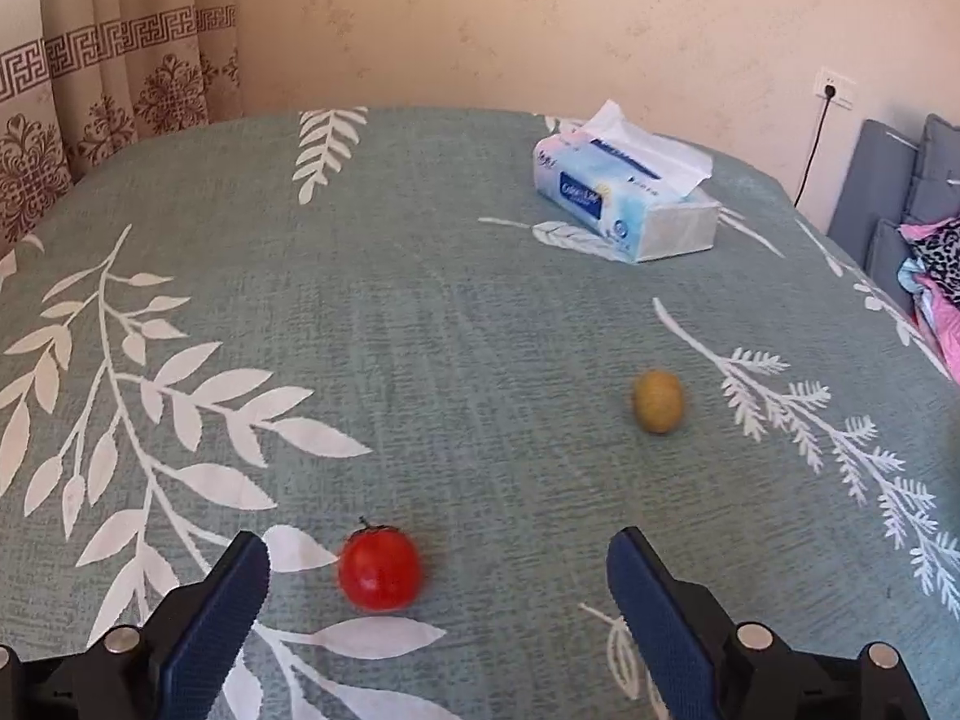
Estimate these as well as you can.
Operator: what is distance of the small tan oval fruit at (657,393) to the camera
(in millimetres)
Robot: 203 mm
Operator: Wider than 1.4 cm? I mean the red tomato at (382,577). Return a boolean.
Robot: True
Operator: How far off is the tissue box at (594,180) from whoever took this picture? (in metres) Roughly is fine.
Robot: 0.31 m
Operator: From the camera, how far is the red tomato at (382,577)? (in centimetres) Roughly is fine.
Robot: 14 cm
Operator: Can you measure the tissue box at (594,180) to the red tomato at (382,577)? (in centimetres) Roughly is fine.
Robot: 29 cm
